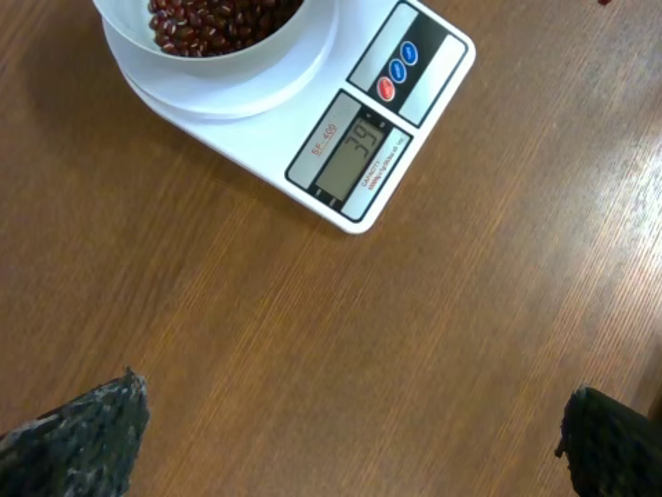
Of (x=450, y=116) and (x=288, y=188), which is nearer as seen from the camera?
(x=288, y=188)

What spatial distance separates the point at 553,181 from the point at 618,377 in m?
0.134

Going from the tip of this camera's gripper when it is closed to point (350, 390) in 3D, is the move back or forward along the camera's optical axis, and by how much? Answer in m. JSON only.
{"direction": "forward", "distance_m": 0.187}

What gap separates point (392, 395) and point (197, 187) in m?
0.185

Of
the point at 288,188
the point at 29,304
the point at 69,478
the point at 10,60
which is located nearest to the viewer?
the point at 69,478

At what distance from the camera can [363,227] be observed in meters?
0.278

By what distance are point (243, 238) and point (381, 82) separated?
0.134m

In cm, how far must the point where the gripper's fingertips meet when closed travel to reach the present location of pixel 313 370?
19.5

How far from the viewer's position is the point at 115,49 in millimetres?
271

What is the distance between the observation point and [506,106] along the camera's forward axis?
0.298 m

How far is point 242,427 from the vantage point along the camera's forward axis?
282mm

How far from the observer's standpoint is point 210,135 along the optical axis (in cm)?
28.0

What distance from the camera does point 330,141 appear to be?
11.02 inches

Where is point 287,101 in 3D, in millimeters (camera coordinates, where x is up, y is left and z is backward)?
(91, 26, -280)

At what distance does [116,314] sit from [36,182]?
0.339 ft

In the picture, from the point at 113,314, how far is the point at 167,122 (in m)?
0.130

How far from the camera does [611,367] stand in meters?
0.276

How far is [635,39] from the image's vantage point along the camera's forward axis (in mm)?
300

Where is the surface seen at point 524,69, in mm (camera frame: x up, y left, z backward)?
(124, -135, -301)

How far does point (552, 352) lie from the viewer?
0.279 m

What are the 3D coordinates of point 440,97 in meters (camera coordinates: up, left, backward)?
(0.098, -0.071, -0.286)

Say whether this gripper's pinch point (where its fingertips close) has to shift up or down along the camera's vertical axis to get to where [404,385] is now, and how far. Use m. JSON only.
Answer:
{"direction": "down", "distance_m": 0.053}

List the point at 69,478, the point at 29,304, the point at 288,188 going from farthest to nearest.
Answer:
the point at 29,304
the point at 288,188
the point at 69,478

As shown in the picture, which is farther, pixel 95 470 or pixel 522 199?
pixel 522 199

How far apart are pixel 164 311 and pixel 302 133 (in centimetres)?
14.3

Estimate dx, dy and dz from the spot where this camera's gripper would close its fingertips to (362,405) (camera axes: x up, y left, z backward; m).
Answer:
(-0.064, -0.014, -0.185)
